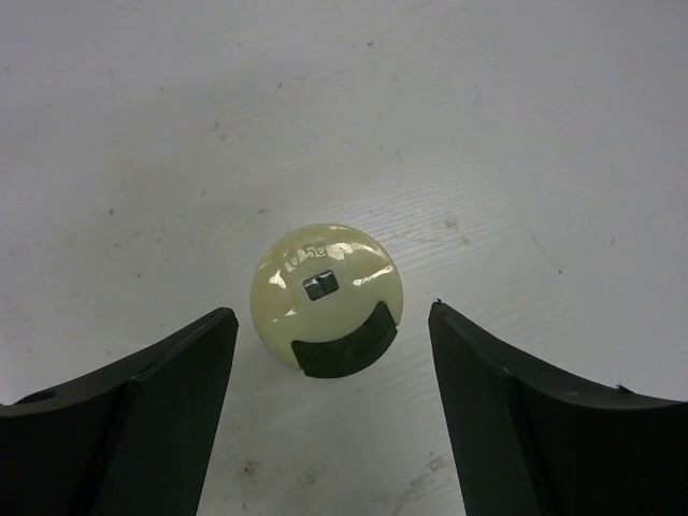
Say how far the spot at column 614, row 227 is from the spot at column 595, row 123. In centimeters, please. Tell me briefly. approx 6.5 centimetres
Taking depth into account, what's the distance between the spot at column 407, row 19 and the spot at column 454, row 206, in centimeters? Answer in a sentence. I'd say 12.3 centimetres.
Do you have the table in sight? yep
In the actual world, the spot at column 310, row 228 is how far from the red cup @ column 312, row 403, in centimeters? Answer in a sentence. I can't answer that: there isn't a red cup in the photo.
